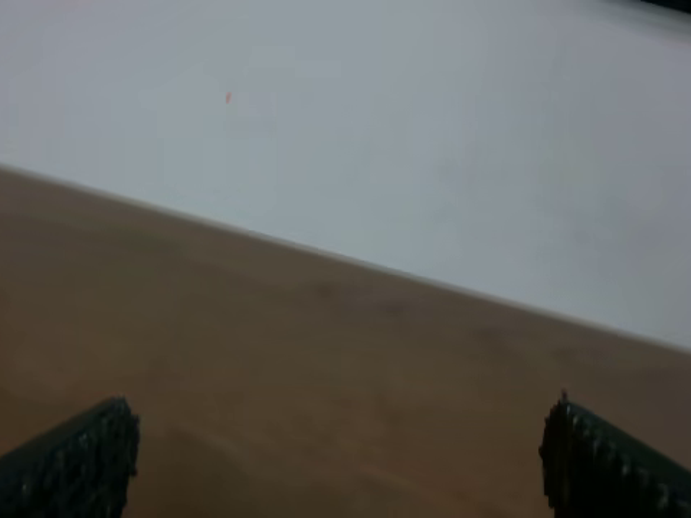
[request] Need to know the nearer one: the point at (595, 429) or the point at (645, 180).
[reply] The point at (595, 429)
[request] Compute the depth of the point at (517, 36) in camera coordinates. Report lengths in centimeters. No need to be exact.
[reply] 51 cm
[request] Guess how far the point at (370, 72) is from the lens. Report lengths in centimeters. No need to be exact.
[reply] 54 cm
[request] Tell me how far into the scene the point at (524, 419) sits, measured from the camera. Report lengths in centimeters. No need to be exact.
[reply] 42 cm
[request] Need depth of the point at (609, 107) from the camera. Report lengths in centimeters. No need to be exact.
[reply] 53 cm
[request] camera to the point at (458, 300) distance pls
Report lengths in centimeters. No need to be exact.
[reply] 61 cm
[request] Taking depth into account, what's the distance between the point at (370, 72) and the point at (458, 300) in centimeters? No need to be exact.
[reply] 30 cm
